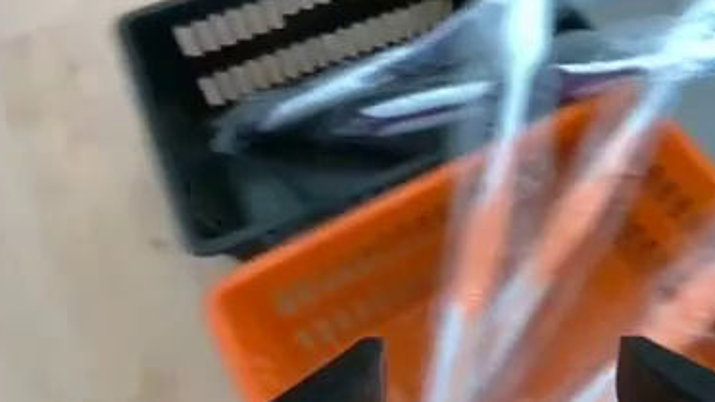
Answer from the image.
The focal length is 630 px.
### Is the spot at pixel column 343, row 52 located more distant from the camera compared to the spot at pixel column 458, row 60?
Yes.

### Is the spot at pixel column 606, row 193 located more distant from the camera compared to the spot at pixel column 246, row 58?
No.

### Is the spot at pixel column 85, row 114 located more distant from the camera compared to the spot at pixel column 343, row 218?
Yes.

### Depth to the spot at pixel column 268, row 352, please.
The spot at pixel column 268, row 352 sits 0.179 metres from the camera.

